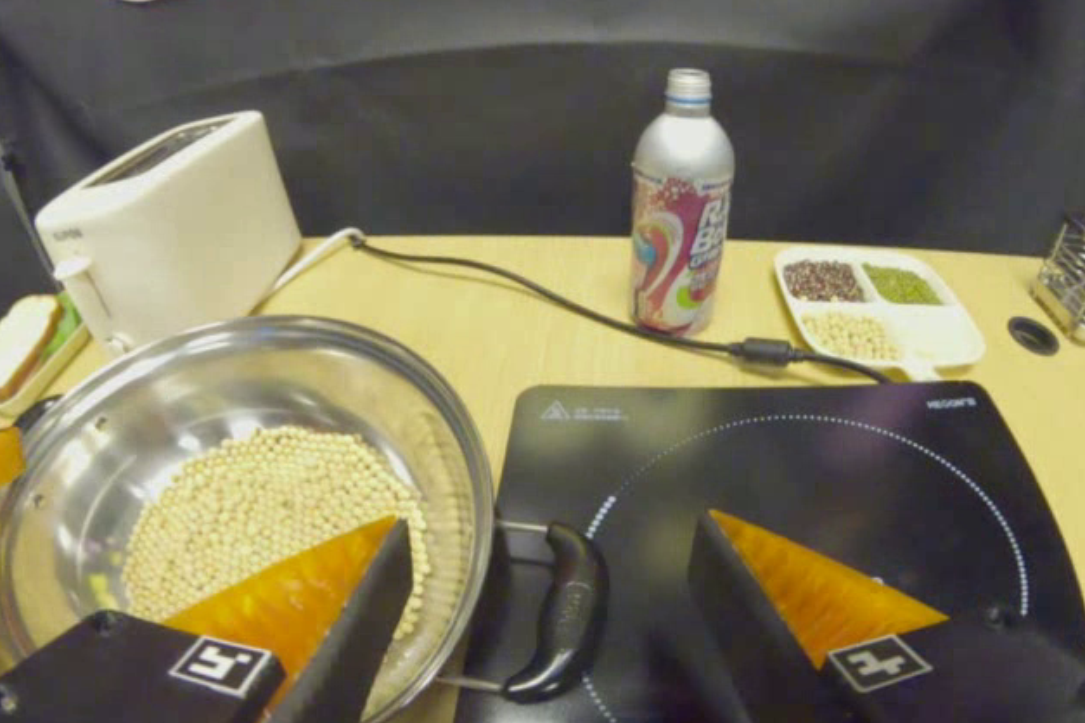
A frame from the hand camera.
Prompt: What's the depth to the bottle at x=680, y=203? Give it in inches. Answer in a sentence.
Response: The bottle at x=680, y=203 appears at a camera distance of 13.4 in.

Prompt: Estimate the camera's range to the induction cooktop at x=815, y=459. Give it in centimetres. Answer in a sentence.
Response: The camera sees the induction cooktop at x=815, y=459 at a depth of 23.9 cm.

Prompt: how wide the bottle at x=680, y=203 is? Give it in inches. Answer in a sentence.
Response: Width-wise, the bottle at x=680, y=203 comes in at 2.5 in.

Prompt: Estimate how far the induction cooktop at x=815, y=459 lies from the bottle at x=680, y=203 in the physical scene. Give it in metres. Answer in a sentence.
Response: The Euclidean distance from the bottle at x=680, y=203 to the induction cooktop at x=815, y=459 measures 0.194 m.

